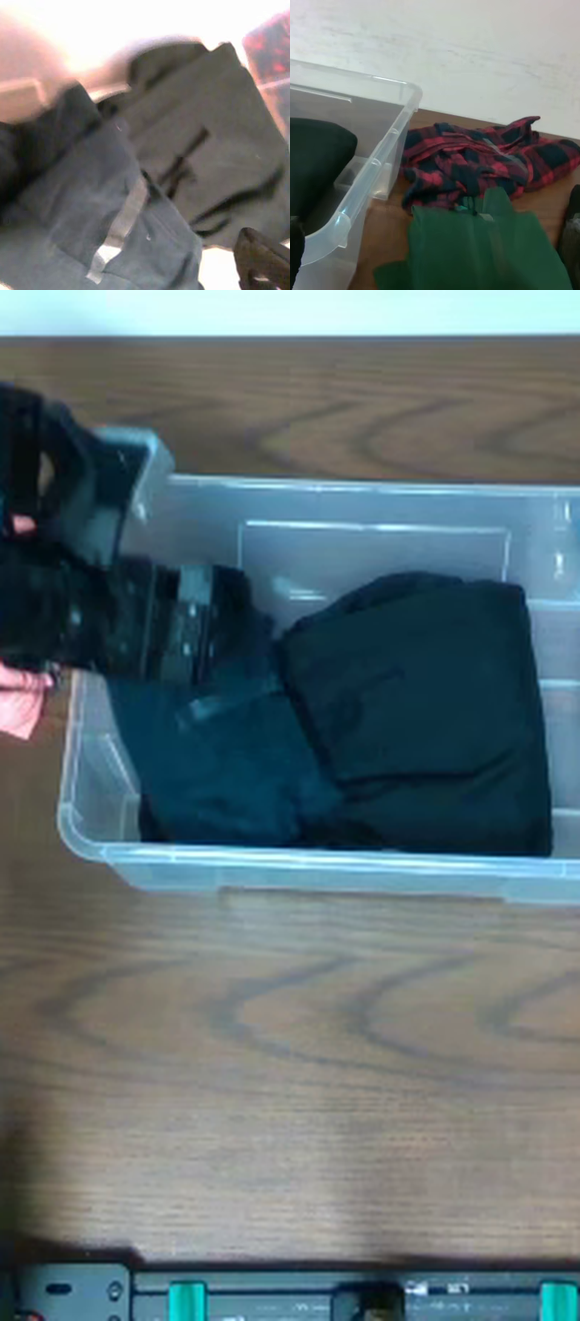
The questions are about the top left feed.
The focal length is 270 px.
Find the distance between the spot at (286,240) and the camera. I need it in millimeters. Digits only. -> 289
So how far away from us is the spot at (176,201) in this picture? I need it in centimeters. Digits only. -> 25.0
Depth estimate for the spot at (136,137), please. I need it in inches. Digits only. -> 9.6
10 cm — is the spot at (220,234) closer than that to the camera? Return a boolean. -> False
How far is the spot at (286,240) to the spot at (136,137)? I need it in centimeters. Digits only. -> 18.1
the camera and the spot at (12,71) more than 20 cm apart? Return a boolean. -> True
